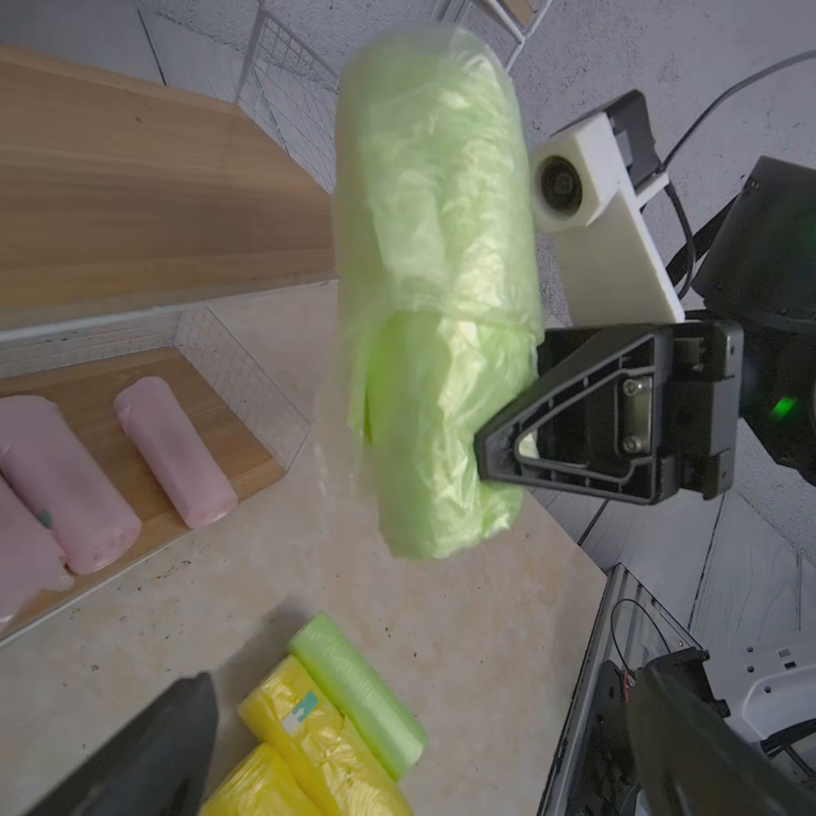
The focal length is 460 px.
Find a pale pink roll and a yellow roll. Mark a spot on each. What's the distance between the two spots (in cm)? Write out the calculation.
Pale pink roll: pixel (52, 471), depth ~ 31.3 cm
Yellow roll: pixel (292, 718), depth ~ 30.9 cm
Offset across the image ~ 22.7 cm
Depth offset = 31.3 - 30.9 = 0.4 cm
Straight-line distance = sqrt(offset across the image**2 + depth offset**2) = sqrt(22.7**2 + 0.4**2) = 22.7 cm
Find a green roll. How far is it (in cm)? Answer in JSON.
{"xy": [392, 732], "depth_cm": 34.2}
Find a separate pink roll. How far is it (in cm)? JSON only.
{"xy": [2, 556], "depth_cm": 26.8}
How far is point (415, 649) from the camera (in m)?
0.45
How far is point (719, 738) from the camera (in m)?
0.07
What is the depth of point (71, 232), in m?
0.18
